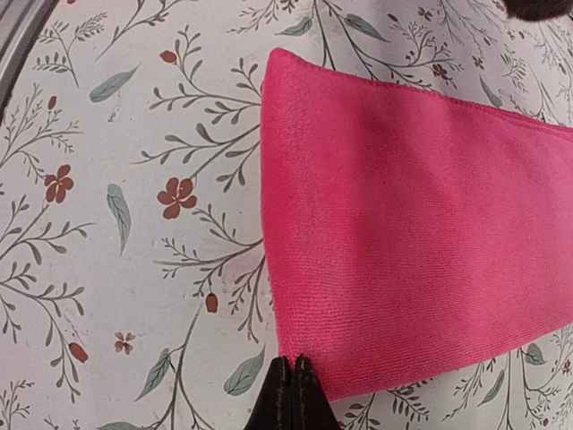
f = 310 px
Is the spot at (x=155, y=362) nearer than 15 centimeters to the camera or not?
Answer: yes
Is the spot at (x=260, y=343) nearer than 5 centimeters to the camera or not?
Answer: no
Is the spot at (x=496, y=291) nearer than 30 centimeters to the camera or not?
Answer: yes
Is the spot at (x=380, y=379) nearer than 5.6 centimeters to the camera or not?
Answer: no
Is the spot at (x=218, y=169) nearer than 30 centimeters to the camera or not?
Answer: yes
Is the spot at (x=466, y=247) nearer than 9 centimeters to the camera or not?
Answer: no
